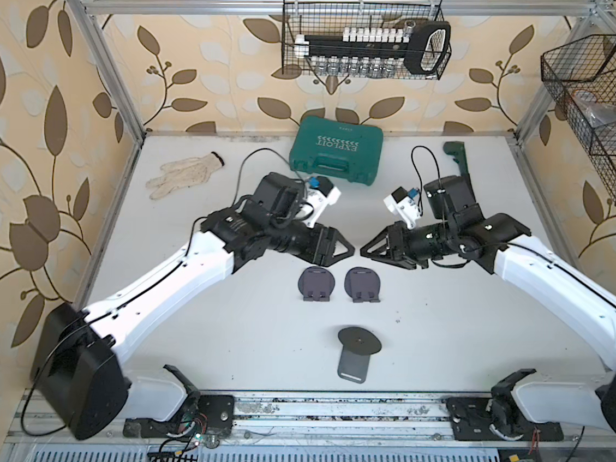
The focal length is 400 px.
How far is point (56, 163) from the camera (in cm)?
87.9
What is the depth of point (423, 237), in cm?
68.4
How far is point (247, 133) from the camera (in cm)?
125.0
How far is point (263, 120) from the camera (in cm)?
122.9
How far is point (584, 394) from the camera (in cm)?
50.8
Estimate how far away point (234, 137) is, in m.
1.22
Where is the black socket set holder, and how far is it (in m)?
(362, 51), 0.855 m
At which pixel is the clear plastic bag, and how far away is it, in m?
(615, 131), 0.715 m
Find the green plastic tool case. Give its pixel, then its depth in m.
(319, 144), 1.135 m
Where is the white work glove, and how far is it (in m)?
(189, 172), 1.127 m
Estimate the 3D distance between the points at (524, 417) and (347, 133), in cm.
76.2
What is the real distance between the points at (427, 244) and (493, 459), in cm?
41.5
